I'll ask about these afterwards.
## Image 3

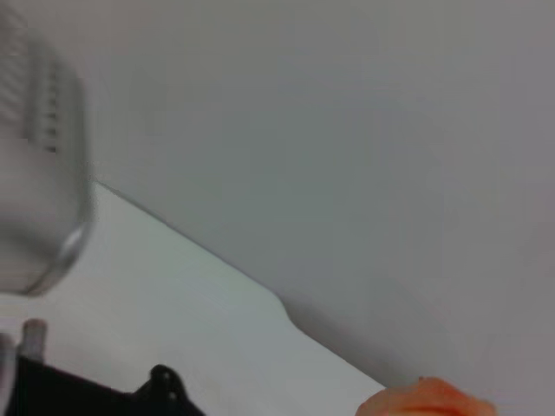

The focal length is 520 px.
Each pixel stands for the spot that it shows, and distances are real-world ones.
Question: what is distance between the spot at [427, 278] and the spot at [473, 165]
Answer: 10.5 cm

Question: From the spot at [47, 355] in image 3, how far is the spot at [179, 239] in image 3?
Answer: 20.9 cm

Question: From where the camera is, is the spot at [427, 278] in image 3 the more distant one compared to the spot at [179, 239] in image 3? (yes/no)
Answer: no

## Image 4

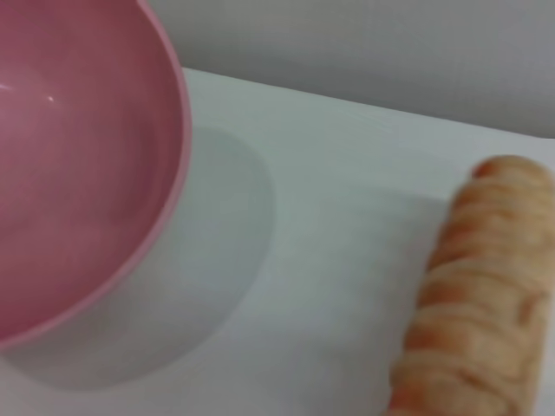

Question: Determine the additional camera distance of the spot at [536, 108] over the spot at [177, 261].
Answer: 6.4 cm

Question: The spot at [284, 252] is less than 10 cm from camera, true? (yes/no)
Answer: no

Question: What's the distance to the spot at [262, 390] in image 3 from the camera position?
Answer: 46.6 cm

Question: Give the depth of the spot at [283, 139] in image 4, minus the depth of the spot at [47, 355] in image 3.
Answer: -15.7 cm

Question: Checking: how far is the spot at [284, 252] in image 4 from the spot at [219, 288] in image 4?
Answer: 3.7 cm

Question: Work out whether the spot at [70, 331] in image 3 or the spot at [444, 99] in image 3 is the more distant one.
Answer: the spot at [70, 331] in image 3

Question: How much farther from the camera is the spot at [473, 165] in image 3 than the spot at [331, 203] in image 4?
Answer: 10.5 cm

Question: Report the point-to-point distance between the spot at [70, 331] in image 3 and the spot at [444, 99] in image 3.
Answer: 38.8 cm

